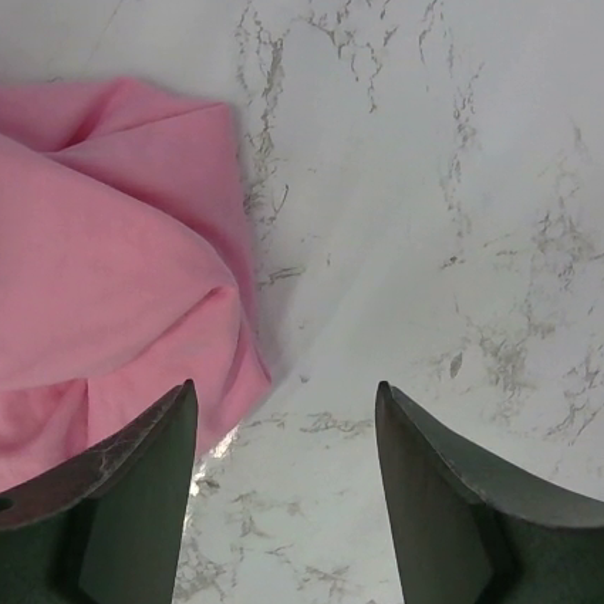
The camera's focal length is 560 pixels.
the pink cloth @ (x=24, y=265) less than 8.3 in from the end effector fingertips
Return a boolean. True
